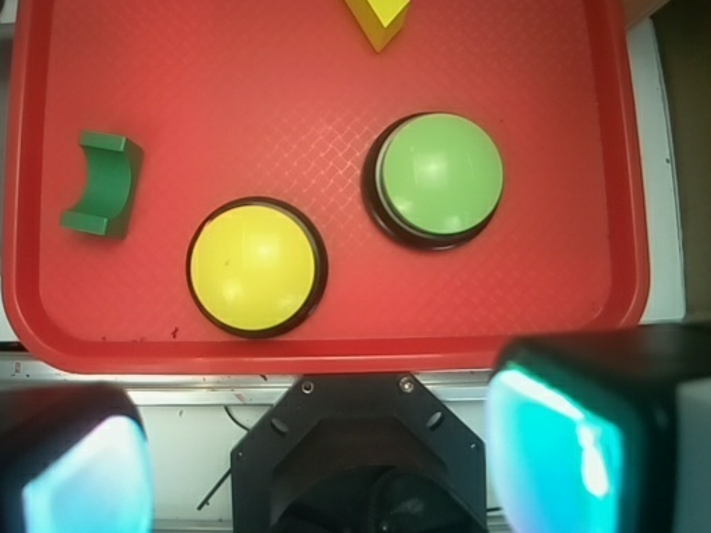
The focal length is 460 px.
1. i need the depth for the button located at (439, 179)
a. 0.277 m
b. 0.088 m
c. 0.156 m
a
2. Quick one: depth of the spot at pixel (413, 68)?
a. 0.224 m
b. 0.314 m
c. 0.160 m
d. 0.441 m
b
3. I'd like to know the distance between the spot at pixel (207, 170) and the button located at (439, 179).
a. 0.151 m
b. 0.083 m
a
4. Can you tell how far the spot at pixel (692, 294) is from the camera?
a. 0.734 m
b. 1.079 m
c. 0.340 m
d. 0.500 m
c
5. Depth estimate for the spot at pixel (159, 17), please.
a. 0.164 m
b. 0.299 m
b
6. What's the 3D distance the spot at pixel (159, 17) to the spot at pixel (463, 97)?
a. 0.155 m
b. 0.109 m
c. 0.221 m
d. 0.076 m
c
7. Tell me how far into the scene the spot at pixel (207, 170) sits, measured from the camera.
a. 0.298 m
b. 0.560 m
a
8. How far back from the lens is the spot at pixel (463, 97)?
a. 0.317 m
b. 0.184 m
a
